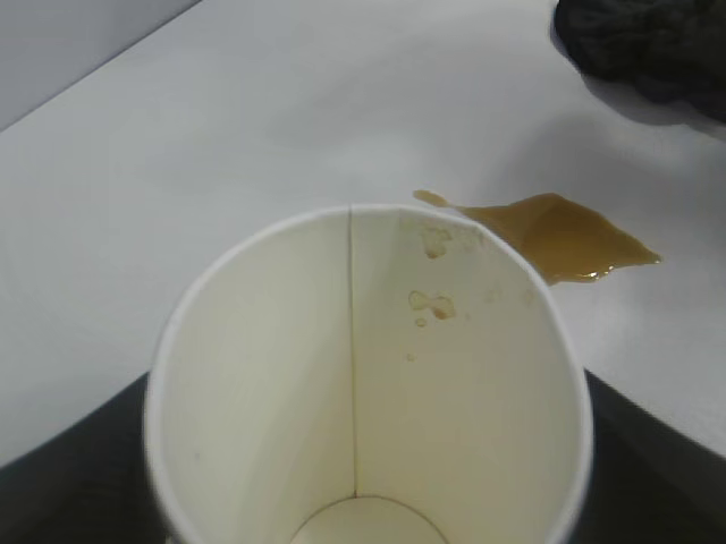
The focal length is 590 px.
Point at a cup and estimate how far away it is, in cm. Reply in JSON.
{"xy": [363, 398], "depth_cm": 14.4}
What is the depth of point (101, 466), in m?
0.079
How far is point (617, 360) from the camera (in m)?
0.225
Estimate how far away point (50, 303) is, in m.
0.244
